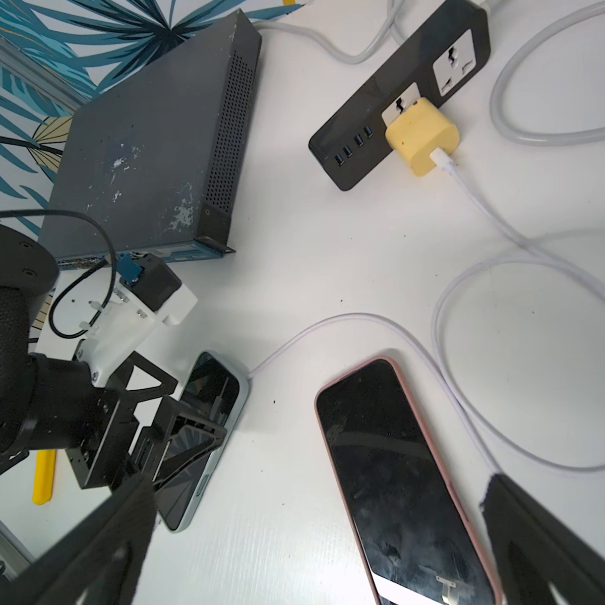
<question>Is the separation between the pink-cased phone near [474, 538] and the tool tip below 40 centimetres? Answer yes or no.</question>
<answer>Yes.</answer>
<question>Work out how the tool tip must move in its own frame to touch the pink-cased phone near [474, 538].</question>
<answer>Right: 9.0 centimetres, then down: 11.7 centimetres, then forward: 5.7 centimetres.</answer>
